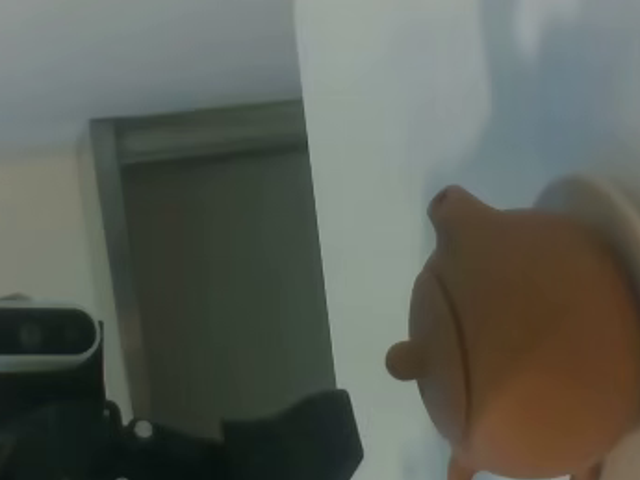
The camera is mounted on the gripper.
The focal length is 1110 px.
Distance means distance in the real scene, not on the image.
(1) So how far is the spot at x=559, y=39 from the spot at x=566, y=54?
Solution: 0.7 cm
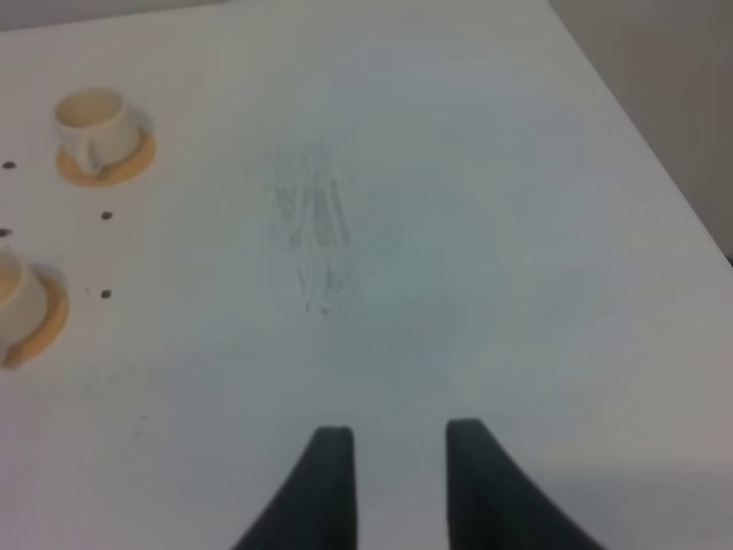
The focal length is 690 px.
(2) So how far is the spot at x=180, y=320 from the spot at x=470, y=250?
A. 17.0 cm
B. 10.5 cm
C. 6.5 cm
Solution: A
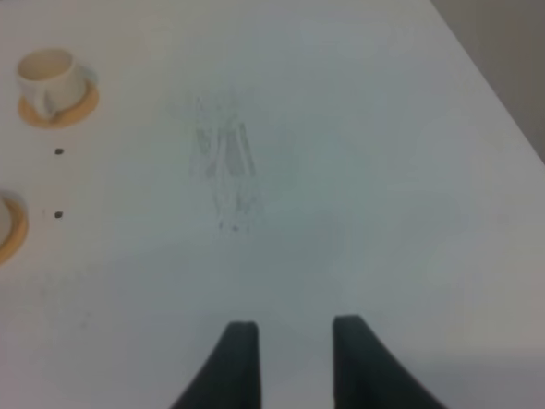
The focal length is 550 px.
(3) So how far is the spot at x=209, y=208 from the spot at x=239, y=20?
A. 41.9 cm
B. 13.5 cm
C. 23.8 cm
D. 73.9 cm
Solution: C
